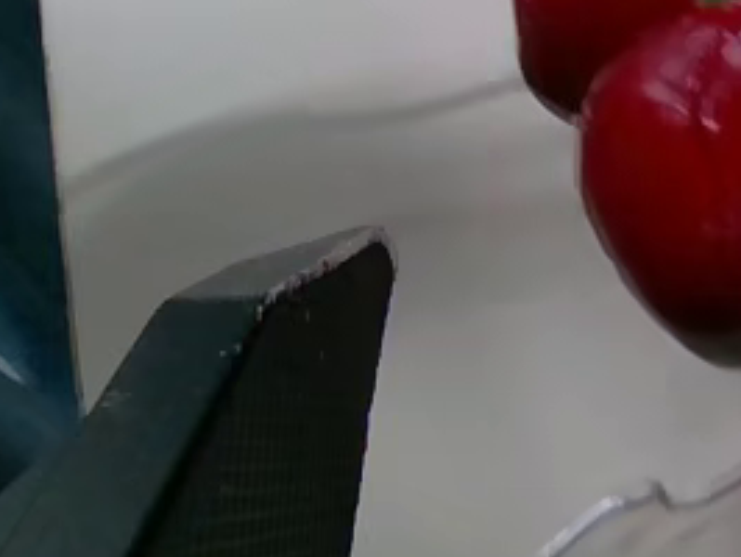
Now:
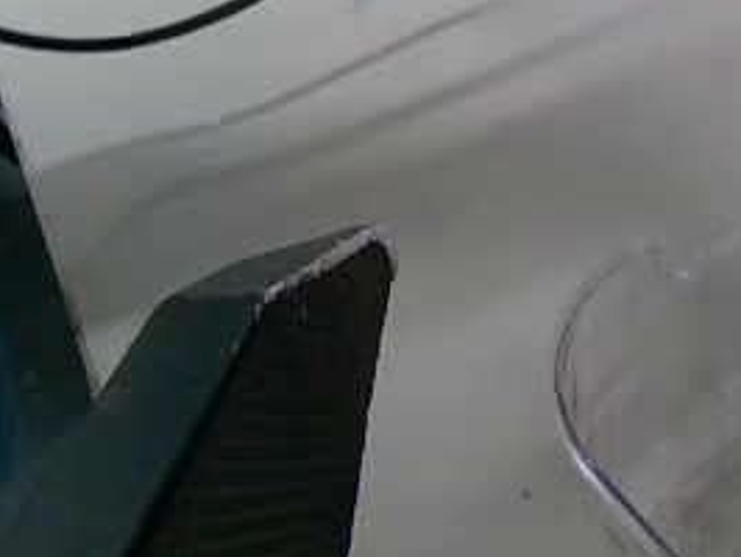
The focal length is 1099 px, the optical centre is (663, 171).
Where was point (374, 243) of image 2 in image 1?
on the gripper
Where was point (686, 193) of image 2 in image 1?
out of view
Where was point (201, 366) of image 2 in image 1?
on the gripper
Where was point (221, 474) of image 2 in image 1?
on the gripper
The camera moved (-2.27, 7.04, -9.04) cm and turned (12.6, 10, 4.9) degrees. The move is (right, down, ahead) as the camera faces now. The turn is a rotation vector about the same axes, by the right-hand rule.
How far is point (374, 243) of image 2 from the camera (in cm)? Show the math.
Same point in image 1: it moves with the camera, so can't triangulate
Depth by eye ≈ 9.9 cm
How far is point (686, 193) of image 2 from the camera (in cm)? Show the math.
Same point in image 1: out of view, so can't triangulate
Depth by eye ≈ 35.3 cm
